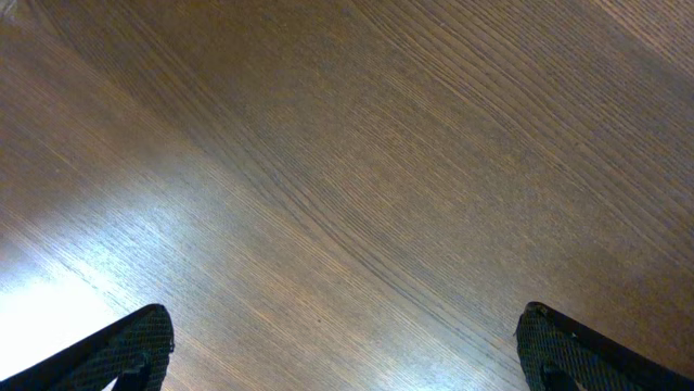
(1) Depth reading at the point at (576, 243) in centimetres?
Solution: 28.7
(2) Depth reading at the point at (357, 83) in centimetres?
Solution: 28.8
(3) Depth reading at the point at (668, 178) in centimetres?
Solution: 26.8
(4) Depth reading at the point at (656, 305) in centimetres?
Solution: 28.8
